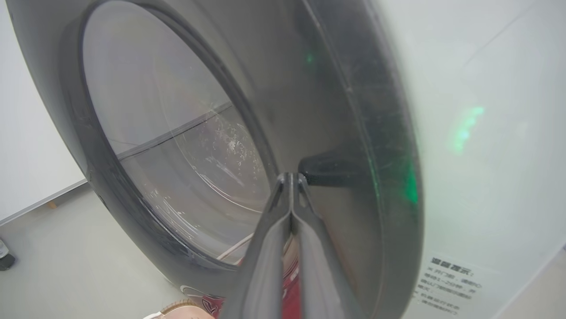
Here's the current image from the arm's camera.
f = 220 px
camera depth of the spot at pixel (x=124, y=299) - 50.7 cm
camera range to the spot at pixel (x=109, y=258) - 60.2 cm
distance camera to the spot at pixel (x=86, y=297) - 50.8 cm
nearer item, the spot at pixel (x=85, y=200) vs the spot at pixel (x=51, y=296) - the spot at pixel (x=51, y=296)
